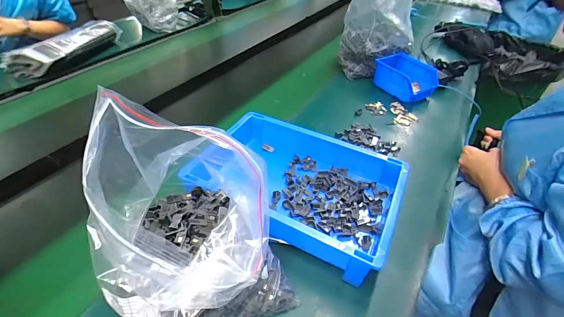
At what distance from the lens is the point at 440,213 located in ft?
1.690

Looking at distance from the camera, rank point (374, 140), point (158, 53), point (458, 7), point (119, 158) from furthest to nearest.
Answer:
point (458, 7), point (158, 53), point (374, 140), point (119, 158)

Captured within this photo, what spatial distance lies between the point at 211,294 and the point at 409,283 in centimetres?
26.7

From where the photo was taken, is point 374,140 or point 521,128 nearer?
point 521,128

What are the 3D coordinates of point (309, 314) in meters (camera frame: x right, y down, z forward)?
(0.035, 0.197, 0.376)

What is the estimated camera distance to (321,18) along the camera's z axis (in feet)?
4.399

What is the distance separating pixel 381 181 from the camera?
51.8cm

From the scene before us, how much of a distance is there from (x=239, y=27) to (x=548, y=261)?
50.32 inches

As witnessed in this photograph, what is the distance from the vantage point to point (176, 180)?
43.5 cm

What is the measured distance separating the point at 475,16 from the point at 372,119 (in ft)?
4.044

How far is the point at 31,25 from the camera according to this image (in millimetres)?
1096

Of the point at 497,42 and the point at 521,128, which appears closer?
the point at 521,128

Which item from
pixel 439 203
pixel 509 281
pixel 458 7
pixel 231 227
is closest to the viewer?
pixel 231 227

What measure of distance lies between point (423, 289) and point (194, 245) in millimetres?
523

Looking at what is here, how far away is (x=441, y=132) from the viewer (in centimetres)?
70.1

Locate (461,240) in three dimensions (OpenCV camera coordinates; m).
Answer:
(0.338, 0.155, 0.563)

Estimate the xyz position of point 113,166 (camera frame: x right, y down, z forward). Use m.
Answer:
(-0.158, 0.008, 0.280)

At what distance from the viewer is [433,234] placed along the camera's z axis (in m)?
0.478

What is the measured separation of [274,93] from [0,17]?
3.212 ft

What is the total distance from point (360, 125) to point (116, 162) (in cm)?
51.9

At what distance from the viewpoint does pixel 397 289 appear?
1.296ft

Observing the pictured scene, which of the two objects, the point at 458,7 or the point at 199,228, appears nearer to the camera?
the point at 199,228

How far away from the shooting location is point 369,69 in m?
0.851
